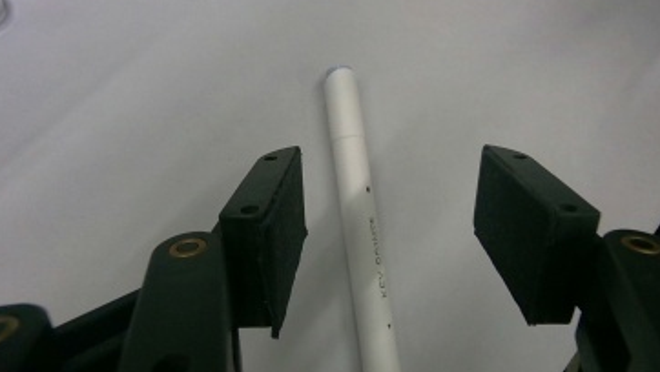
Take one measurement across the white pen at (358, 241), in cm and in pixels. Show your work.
Physical size ≈ 1.2 cm
Edges: (346, 244), (378, 239)
Apparent size = √((378 - 346)² + (244 - 239)²) = 32 px
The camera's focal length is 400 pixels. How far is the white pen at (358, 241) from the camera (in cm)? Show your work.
Distance from the camera = focal length × physical size / apparent size = 400 × 1.2 / 32 = 15.0 cm
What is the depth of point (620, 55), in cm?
18.9
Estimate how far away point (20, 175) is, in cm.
13.7
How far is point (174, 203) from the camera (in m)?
0.144
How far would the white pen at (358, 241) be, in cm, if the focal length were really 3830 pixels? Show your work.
Distance from the camera = focal length × physical size / apparent size = 3830 × 1.2 / 32 = 143.6 cm
